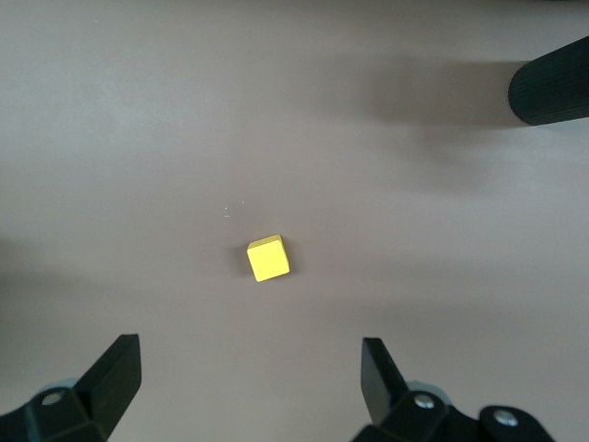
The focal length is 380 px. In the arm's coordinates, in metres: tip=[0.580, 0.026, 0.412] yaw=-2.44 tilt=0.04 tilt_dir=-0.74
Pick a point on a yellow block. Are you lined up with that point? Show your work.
Yellow block: pixel (267, 252)
Where the gripper would land: (271, 227)
Gap right in the image: about -0.005 m
Gap up in the image: about -0.029 m
Image right, in the arm's axes = (cos(yaw), sin(yaw)) = (cos(-2.44), sin(-2.44)) = (-0.764, -0.645)
Image up, in the arm's axes = (-sin(yaw), cos(yaw)) = (0.645, -0.764)
Move = gap right * image right + gap up * image up = -0.005 * (-0.764, -0.645) + (-0.029) * (0.645, -0.764) = (-0.015, 0.025) m
Goal = tip + move = (0.580, 0.026) + (-0.015, 0.025) = (0.565, 0.051) m
Length of the move = sqrt((-0.015)^2 + 0.025^2) = 0.029 m
Lined up (within 0.02 m)? 0.029 >= 0.02, so no
